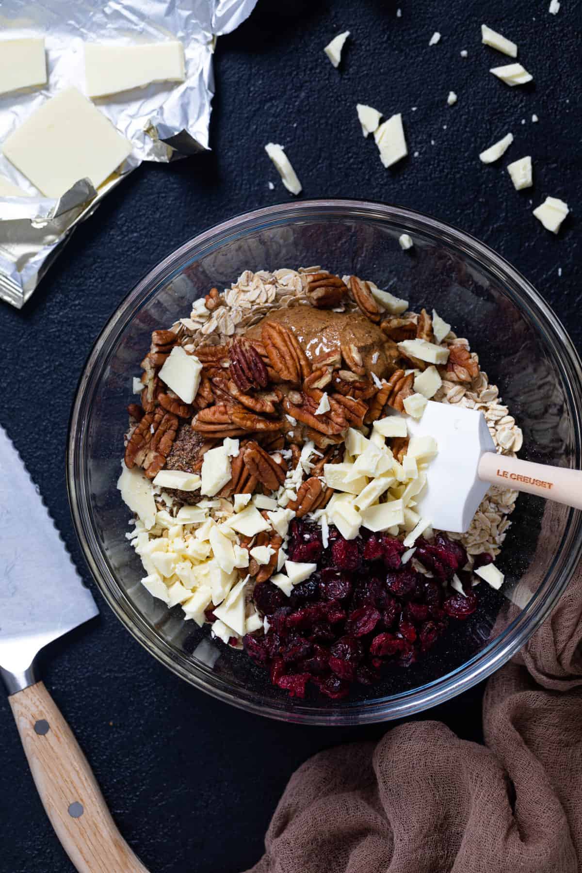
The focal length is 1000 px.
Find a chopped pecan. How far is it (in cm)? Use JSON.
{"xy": [243, 398], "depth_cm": 43.9}
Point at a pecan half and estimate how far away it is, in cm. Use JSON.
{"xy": [311, 416], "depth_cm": 43.7}
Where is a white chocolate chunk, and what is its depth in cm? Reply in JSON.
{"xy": [131, 65], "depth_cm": 49.0}
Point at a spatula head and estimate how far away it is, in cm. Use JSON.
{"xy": [452, 464], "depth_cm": 43.2}
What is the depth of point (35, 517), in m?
0.48
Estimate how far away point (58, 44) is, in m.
0.50
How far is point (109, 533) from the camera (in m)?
0.47
